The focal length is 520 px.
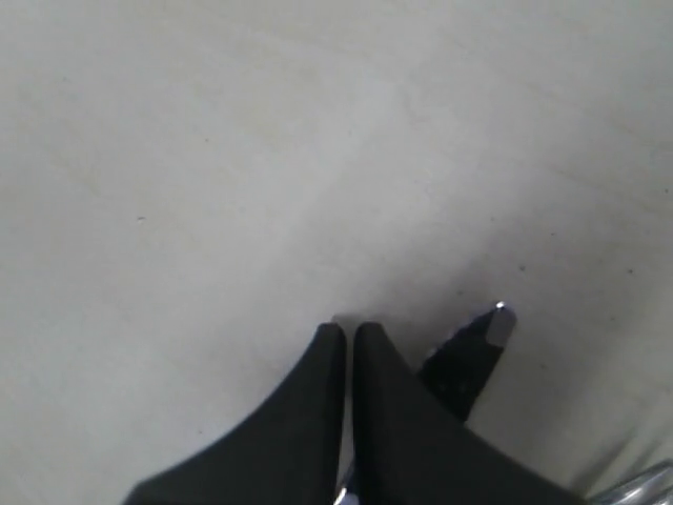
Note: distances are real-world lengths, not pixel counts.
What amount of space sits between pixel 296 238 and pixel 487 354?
0.171 ft

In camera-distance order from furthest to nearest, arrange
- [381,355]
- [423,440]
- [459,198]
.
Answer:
1. [459,198]
2. [381,355]
3. [423,440]

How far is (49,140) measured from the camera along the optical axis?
13.8cm

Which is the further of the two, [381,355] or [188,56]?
[188,56]

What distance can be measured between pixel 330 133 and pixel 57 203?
0.243ft

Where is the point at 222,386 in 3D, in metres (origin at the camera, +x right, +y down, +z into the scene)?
(-0.028, 0.038, 0.128)

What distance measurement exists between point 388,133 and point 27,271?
0.328 feet

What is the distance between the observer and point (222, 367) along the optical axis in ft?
0.420

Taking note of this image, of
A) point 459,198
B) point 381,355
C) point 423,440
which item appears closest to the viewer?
point 423,440

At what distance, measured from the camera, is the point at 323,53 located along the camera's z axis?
13.0 cm

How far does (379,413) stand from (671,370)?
0.075 metres

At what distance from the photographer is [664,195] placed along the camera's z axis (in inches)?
4.58

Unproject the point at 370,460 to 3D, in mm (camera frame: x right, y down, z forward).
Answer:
(5, 35, 81)

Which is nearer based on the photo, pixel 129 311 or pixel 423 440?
pixel 423 440

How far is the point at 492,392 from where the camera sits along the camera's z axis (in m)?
0.118

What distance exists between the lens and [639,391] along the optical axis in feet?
0.375

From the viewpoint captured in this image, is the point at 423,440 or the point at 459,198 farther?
the point at 459,198

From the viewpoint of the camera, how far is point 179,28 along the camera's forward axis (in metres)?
0.135

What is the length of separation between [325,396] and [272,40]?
0.090 meters

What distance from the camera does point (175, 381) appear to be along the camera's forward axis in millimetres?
130

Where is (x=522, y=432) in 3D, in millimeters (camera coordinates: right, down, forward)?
(42, 45, 117)

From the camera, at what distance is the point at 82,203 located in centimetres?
13.6

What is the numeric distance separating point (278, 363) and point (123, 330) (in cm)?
4.1
